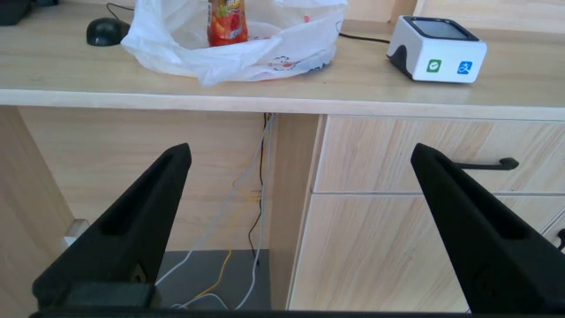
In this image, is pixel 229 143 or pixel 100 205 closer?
pixel 229 143

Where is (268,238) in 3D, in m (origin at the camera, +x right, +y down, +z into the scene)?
(-0.057, 0.295, 1.206)

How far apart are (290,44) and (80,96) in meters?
0.25

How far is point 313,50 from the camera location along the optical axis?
1.341 ft

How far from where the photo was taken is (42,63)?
0.39m

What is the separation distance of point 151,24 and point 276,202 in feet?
2.15

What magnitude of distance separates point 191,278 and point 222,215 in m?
0.30

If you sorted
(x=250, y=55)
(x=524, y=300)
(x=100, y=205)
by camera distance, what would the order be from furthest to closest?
(x=100, y=205) > (x=250, y=55) > (x=524, y=300)

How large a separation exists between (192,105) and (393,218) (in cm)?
38.5

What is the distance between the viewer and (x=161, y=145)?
94.2cm

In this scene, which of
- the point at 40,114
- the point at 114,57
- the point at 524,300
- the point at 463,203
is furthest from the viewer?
the point at 40,114

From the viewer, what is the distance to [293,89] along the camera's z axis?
367 millimetres

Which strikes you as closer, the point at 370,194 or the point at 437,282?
the point at 370,194

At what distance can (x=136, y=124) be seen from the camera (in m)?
0.89

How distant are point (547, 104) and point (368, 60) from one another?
253mm

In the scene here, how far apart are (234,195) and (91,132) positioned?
50.2cm

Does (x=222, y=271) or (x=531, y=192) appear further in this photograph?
(x=222, y=271)

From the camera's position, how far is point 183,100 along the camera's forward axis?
33.2 cm

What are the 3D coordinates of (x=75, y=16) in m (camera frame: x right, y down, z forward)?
(-0.431, -0.313, 0.600)

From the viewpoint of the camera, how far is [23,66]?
14.77 inches

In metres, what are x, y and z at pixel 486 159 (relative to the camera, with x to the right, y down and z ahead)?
(0.308, -0.011, 0.439)

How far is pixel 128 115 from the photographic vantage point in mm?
870

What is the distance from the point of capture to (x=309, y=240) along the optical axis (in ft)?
1.73
